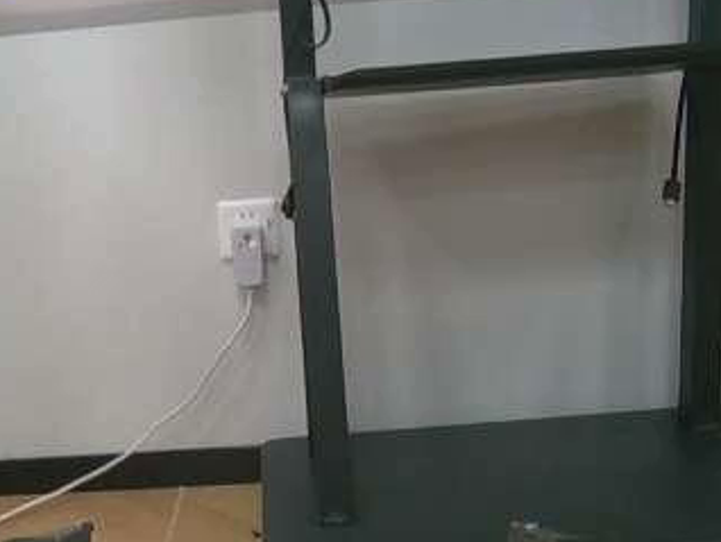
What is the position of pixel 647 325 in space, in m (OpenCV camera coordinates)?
(0.416, 0.082, 1.347)

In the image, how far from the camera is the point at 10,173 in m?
1.243

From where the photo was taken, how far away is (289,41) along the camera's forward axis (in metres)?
1.109

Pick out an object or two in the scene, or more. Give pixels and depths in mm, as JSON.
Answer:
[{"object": "TV stand", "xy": [563, 493], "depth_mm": 1066}]

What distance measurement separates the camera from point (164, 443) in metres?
1.326

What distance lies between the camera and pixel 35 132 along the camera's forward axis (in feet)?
4.054

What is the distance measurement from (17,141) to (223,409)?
0.495 m

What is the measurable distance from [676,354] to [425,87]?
0.605 m

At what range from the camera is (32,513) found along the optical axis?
1231 mm

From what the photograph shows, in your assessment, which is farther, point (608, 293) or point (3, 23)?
point (608, 293)

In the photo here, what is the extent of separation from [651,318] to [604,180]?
0.714 feet

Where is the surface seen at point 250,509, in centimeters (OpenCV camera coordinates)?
(-15.9, 34.4, 124.8)

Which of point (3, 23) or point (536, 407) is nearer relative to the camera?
point (3, 23)

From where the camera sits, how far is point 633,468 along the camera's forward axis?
1.127 m

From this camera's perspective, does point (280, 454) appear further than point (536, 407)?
No

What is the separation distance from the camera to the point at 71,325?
1285mm

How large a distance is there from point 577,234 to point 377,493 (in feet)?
1.619

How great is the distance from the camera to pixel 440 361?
1334mm
